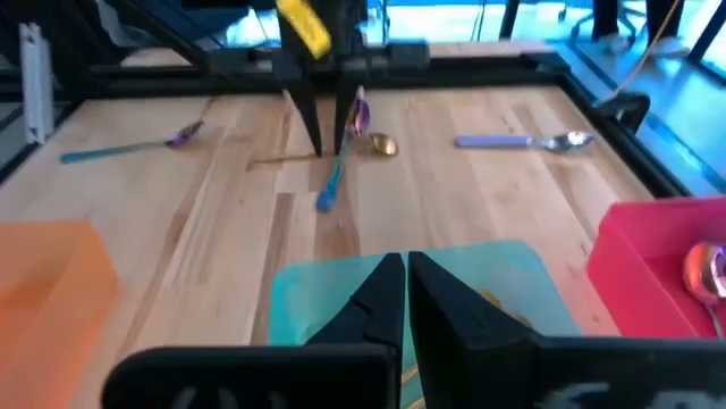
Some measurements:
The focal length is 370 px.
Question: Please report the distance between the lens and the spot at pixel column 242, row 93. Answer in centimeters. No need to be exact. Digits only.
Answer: 56

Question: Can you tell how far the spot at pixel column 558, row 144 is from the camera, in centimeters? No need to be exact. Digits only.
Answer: 46

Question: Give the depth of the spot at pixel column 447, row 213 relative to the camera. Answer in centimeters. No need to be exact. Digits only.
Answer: 39

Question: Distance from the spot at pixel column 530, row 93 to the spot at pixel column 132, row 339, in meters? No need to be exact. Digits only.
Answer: 0.58

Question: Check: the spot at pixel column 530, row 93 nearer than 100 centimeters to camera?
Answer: yep

